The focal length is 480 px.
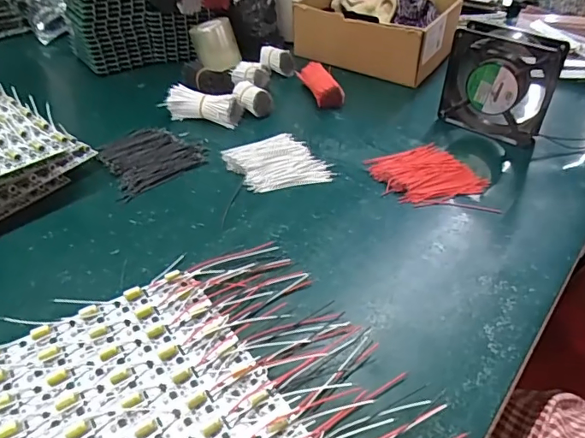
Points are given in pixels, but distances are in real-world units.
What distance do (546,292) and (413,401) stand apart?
0.551ft

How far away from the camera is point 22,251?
1.389 feet

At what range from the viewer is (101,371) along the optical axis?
332 millimetres

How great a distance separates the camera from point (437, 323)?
0.38 m

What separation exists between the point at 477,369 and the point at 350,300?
0.10 meters

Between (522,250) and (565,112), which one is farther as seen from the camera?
(565,112)

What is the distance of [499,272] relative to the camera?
420mm

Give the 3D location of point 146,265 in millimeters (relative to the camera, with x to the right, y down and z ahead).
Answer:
(-126, 40, 416)

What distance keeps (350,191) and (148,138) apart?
0.795ft

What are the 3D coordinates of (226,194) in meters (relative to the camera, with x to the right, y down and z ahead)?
(-0.069, -0.025, 0.498)

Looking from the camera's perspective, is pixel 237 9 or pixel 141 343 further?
pixel 237 9

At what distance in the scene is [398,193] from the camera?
0.50m

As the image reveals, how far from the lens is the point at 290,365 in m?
0.34

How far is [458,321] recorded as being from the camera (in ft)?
1.24

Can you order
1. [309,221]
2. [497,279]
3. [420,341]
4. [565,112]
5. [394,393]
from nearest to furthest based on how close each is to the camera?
[394,393] < [420,341] < [497,279] < [309,221] < [565,112]

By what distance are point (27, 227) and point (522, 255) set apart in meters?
0.46

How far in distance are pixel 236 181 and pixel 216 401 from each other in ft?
0.83

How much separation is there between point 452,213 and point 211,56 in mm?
413

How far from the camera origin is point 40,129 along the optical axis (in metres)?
0.47

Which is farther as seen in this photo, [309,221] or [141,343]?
[309,221]

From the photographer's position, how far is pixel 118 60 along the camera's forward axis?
704mm

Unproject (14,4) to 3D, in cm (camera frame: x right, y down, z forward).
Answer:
(-44.8, -34.6, 77.6)

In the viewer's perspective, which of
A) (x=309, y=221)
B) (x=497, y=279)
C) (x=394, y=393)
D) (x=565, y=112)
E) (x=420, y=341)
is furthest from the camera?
(x=565, y=112)
